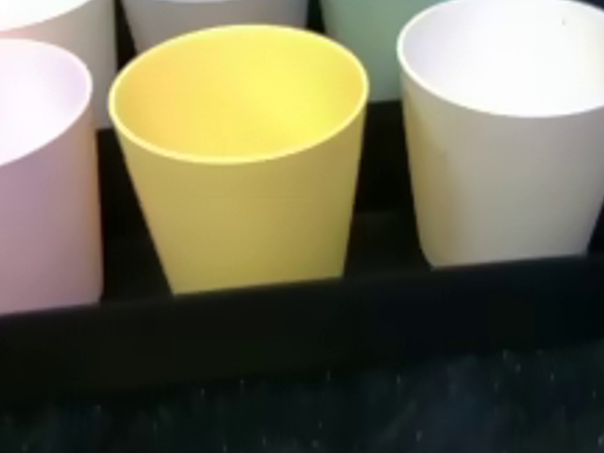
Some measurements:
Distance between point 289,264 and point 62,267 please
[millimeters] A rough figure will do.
68mm
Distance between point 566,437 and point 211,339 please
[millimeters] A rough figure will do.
107mm
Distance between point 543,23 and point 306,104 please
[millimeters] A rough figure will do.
80mm
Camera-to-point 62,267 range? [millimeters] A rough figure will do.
273mm
